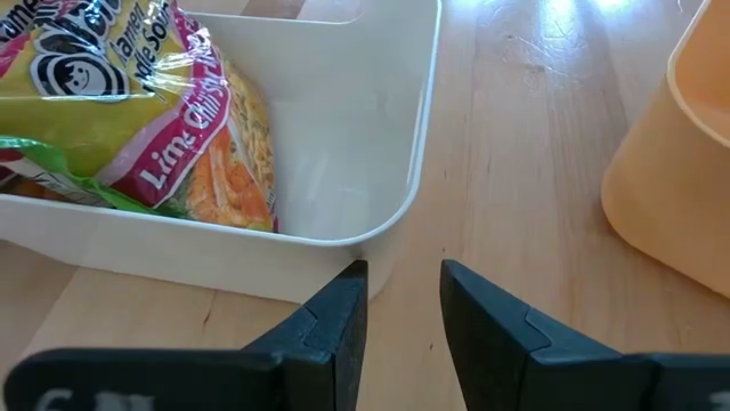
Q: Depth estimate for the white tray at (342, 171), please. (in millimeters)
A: Roughly 206 mm.
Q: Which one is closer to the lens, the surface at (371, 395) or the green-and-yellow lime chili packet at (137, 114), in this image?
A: The green-and-yellow lime chili packet at (137, 114).
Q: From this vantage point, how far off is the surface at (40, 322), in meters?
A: Roughly 0.170 m.
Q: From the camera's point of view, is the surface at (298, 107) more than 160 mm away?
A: Yes.
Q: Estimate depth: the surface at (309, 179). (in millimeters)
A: Roughly 204 mm.
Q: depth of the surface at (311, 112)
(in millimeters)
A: Roughly 228 mm.
